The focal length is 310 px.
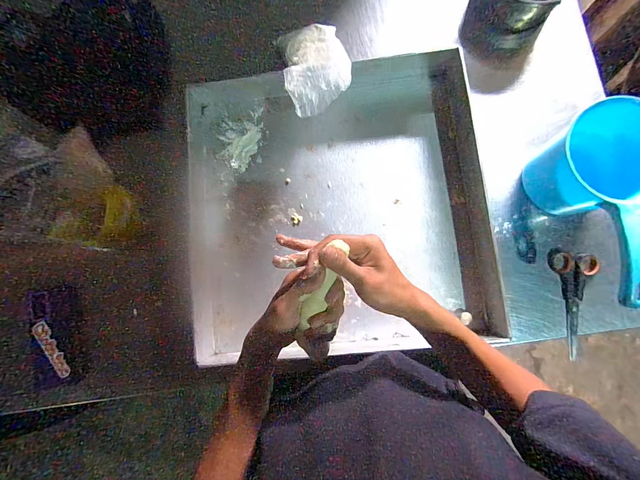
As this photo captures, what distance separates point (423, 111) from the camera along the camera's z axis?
52.0cm

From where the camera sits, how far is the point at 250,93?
54.5 centimetres

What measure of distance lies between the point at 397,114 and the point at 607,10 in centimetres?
124.8

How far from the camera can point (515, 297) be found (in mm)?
498

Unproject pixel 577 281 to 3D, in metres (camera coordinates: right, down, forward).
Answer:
(0.397, 0.064, 0.482)

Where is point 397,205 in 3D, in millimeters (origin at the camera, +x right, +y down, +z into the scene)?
(129, -58, 518)

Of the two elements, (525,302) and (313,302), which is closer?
(313,302)

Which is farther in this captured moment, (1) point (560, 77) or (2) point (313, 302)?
(1) point (560, 77)

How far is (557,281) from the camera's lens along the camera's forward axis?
0.491 m

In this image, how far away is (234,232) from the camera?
1.740ft

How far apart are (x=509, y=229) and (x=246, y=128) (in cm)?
47.6

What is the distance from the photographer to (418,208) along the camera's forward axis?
0.513m

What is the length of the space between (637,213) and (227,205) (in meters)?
0.563

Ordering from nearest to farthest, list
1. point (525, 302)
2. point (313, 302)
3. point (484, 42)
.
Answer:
1. point (313, 302)
2. point (525, 302)
3. point (484, 42)

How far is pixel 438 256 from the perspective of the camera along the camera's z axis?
503mm

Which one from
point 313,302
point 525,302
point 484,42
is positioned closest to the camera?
point 313,302

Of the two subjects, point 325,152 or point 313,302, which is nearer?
point 313,302

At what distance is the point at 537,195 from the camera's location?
0.489 metres

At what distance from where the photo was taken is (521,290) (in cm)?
49.9

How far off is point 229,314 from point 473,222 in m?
0.426

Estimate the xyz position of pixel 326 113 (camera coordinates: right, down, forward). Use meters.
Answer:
(0.010, -0.215, 0.523)

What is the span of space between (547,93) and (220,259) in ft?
2.014

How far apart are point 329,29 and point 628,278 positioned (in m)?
0.563
